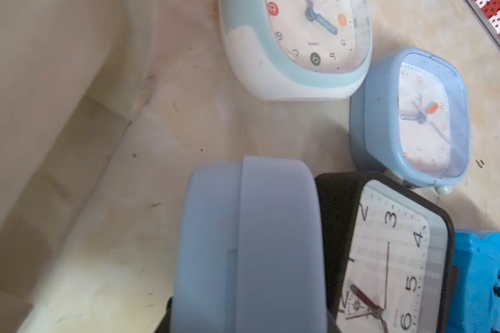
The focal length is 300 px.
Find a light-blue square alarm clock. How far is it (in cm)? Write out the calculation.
Location: (410, 118)
Edges: (399, 178), (429, 53)
Span in pixels = sqrt((429 - 399)^2 + (178 - 53)^2) = 129 px
Real span ≈ 9.5 cm
Depth = focal length * real span / span in pixels = 300 * 9.5 / 129 = 22.1 cm
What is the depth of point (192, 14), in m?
0.181
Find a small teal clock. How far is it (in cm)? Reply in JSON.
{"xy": [296, 29], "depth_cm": 18.1}
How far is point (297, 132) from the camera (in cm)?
20.8
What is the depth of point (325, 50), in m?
0.189
